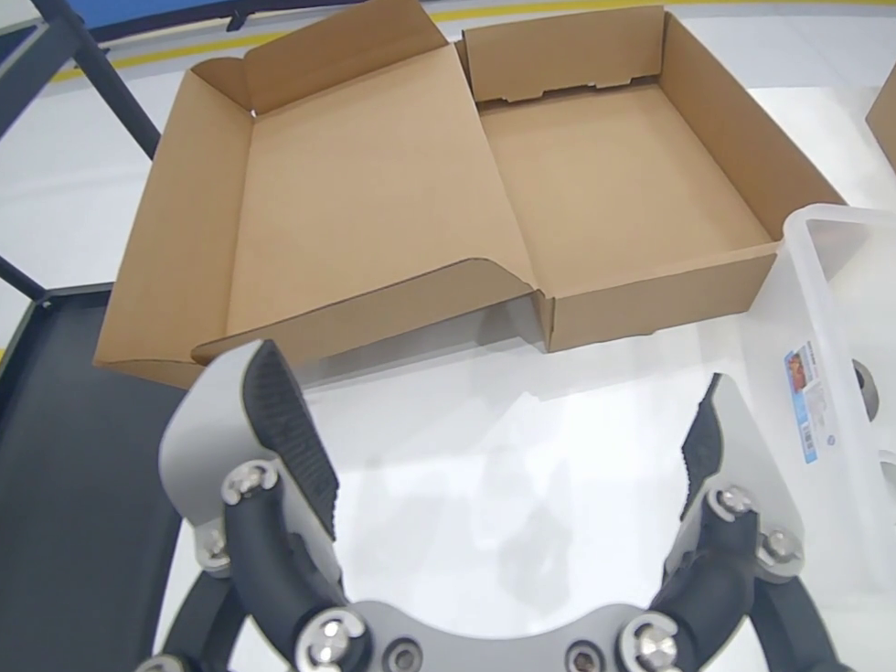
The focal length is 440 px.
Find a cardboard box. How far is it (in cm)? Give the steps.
Pixel: (356, 182)
Edge pixels: (141, 202), (789, 140)
Apparent size = sqrt((789 - 141)**2 + (202 - 140)**2) = 651 px
Physical size ~ 43.9 cm
Distance from the camera = focal length * physical size / apparent size = 440 * 43.9 / 651 = 29.7 cm
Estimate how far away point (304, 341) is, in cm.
23.4
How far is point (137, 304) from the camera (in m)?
0.24
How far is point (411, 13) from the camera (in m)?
0.36
